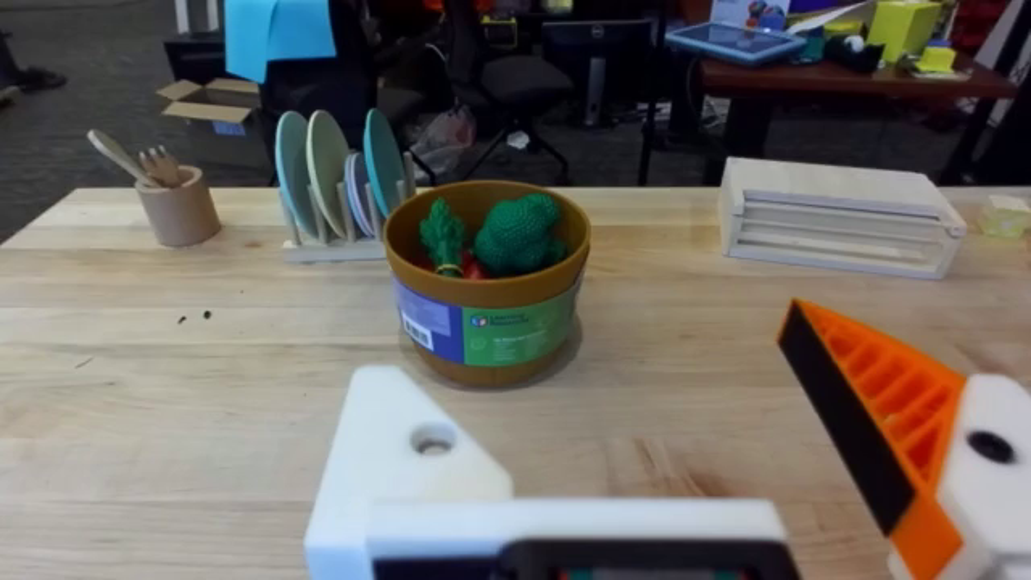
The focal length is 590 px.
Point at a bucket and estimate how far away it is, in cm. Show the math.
Position in the image: (488, 327)
Opposite edges: (393, 283), (579, 283)
Apparent size = 579 - 393 = 186 px
Actual size ≈ 11.9 cm
Distance from the camera = focal length * actual size / apparent size = 590 * 11.9 / 186 = 37.7 cm
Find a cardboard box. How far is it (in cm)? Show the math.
Position in the image: (216, 107)
Opposite edges: (212, 81), (215, 161)
Apparent size = sqrt((215 - 212)^2 + (161 - 81)^2) = 80 px
Actual size ≈ 37.9 cm
Distance from the camera = focal length * actual size / apparent size = 590 * 37.9 / 80 = 279.5 cm
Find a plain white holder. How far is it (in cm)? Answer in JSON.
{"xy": [351, 248], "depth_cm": 53.9}
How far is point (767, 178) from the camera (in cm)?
55.8
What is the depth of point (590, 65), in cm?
307.2
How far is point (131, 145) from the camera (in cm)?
303.9
